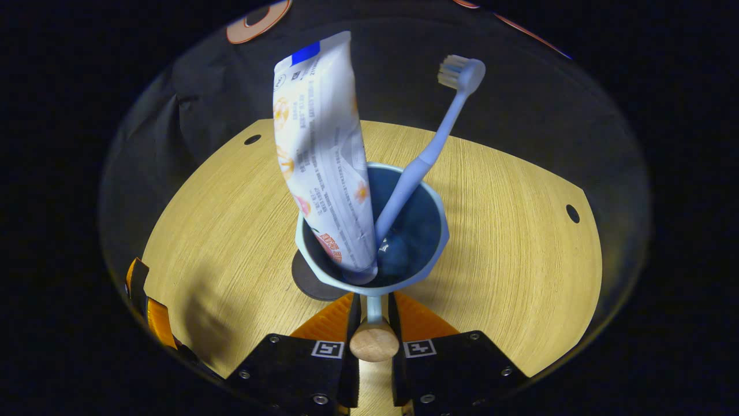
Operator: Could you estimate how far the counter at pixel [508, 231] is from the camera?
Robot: 9.8 inches
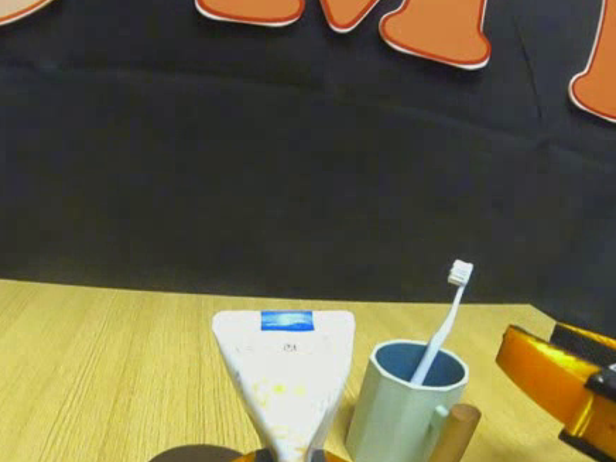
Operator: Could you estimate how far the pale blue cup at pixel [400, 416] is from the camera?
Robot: 12.1 inches
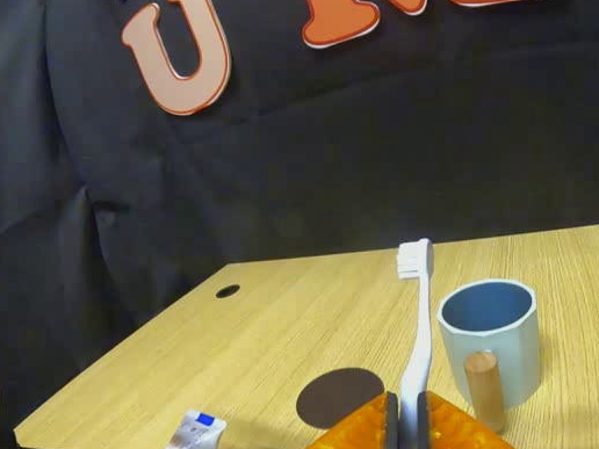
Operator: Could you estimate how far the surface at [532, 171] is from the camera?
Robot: 18.0 inches
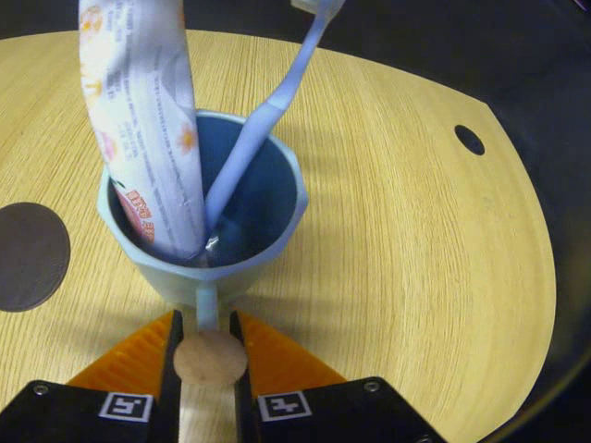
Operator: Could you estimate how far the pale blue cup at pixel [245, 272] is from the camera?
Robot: 4.5 inches
